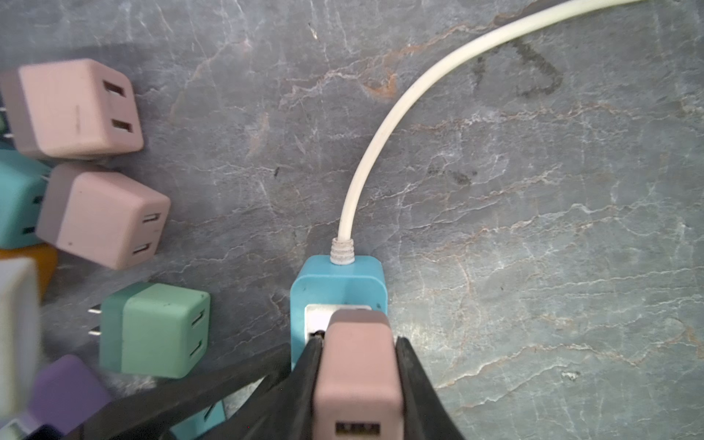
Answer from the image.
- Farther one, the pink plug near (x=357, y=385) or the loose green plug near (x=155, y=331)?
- The loose green plug is further.
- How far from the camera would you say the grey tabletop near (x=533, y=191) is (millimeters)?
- Estimated at 145 mm.
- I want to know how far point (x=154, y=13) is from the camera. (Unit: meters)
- I'd estimate 0.139 m.
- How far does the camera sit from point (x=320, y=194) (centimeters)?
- Roughly 14.8 cm.
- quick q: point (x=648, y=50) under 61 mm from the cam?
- No
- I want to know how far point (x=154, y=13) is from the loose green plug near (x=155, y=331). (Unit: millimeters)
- Looks like 164 mm.
